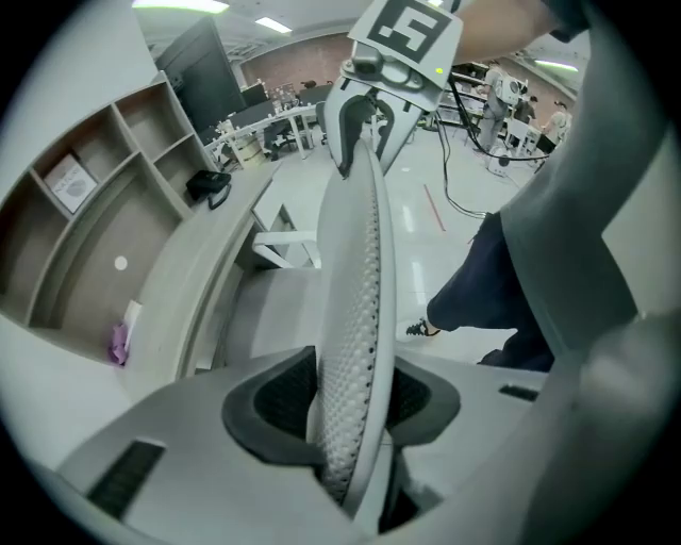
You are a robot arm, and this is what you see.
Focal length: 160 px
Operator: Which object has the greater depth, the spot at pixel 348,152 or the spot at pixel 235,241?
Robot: the spot at pixel 235,241
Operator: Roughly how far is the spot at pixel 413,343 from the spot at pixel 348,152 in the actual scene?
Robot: 37.5 inches
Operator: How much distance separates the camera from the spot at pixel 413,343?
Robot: 31.9 inches
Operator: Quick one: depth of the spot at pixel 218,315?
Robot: 26.6 inches
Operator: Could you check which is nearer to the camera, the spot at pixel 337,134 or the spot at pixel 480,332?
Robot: the spot at pixel 337,134
